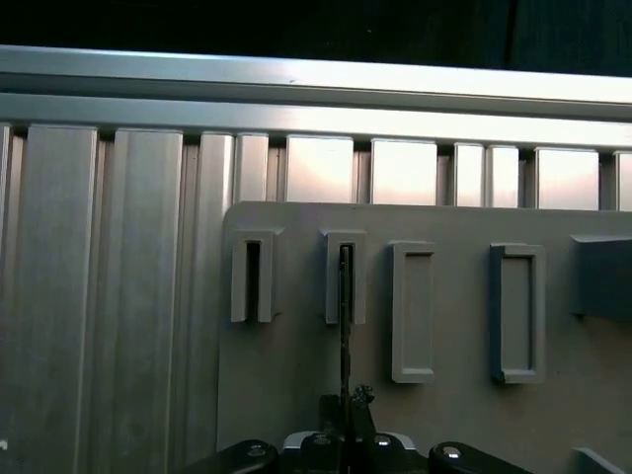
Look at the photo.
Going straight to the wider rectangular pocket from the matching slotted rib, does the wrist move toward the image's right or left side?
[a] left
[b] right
b
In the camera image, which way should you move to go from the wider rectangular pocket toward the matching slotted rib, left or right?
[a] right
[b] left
b
